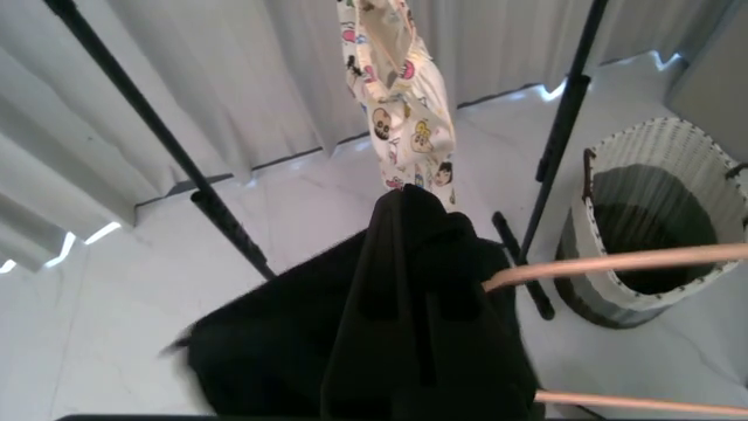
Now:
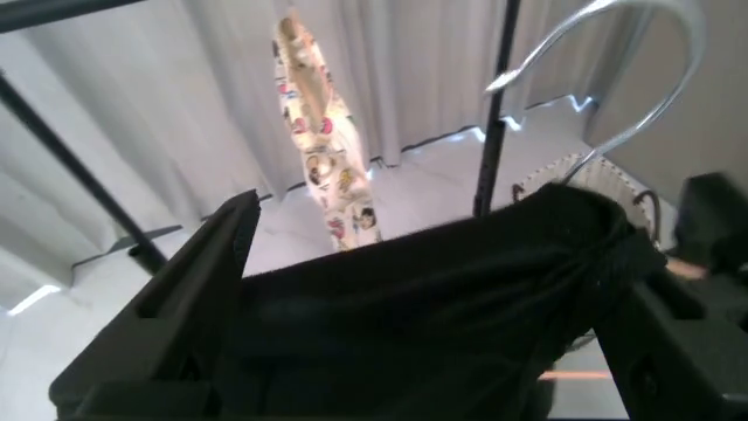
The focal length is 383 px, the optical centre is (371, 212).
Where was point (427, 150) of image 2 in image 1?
[484, 108]
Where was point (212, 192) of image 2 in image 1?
[263, 142]
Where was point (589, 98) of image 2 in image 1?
[676, 56]
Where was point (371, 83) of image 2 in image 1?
[431, 32]
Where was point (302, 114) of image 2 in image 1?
[370, 61]
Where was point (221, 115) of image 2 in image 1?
[276, 62]
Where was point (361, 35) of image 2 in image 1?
out of view
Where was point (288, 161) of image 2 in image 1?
[340, 115]
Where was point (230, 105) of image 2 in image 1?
[285, 53]
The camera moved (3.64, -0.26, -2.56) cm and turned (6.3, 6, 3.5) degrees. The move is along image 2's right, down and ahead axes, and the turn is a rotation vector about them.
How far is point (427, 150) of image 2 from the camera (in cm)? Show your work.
In image 1: (484, 108)
Lens distortion: small
Corrected for the turn = (484, 108) rotated by (-6.3, -6, -3.5) degrees = (434, 149)
Shift in x = 434 - 427 = 7 px, too small to triangulate
Depth ≈ 179.6 cm
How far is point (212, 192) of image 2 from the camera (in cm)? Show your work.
In image 1: (263, 142)
Lens distortion: small
Corrected for the turn = (263, 142) rotated by (-6.3, -6, -3.5) degrees = (217, 191)
Shift in x = 217 - 212 = 5 px, too small to triangulate
Depth ≈ 157.9 cm
